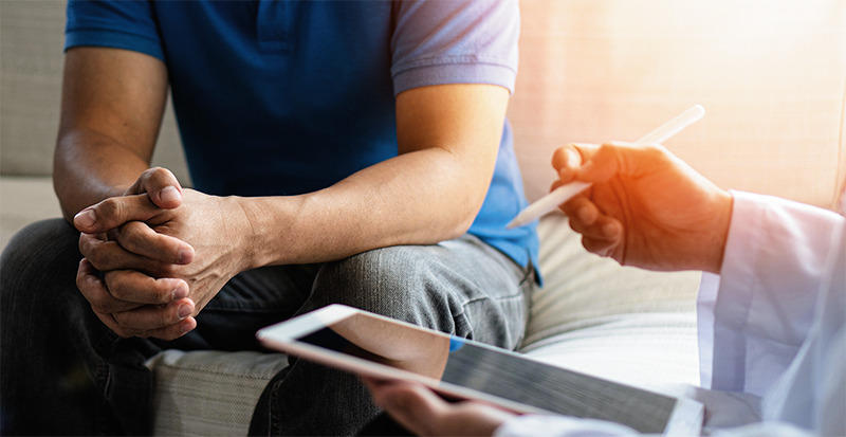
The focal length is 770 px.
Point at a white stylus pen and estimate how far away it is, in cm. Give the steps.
Location: (580, 187)
Opposite edges: (508, 228), (704, 109)
Size in the image = sqrt((704 - 508)^2 + (228 - 109)^2) = 229 px
Physical size ≈ 16.0 cm
Depth = focal length * physical size / size in the image = 770 * 16.0 / 229 = 53.8 cm
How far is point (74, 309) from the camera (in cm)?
63.2
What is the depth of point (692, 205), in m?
0.527
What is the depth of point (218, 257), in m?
0.540
